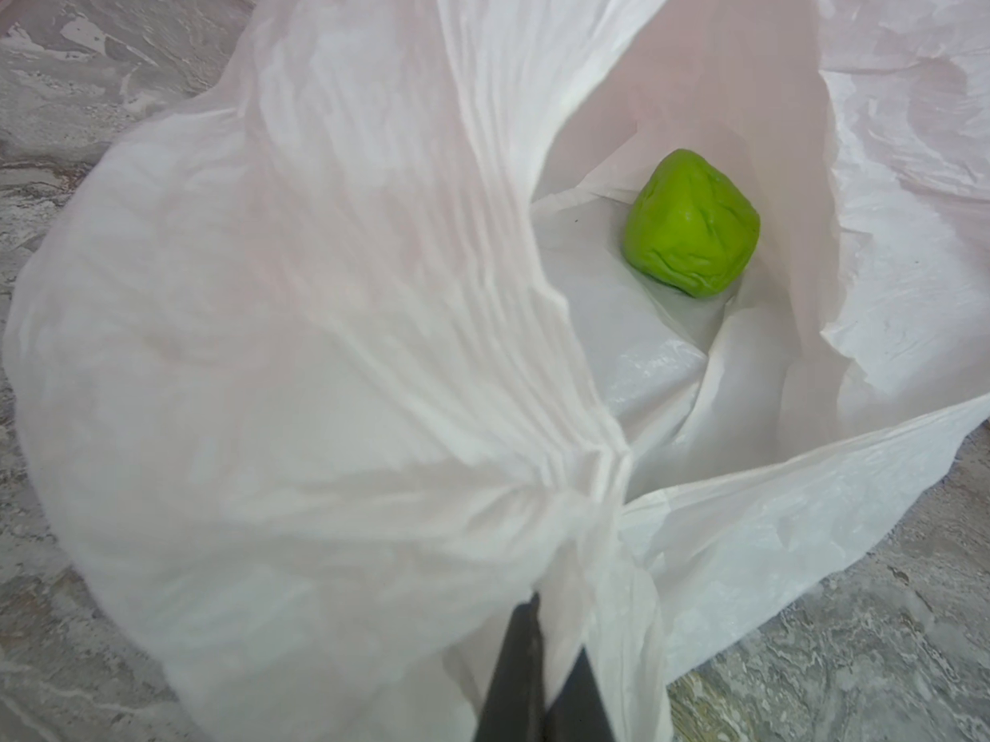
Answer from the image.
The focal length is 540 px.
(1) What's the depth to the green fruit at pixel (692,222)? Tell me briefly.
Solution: Measured from the camera, the green fruit at pixel (692,222) is 298 millimetres away.
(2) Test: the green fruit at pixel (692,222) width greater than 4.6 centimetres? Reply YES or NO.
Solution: YES
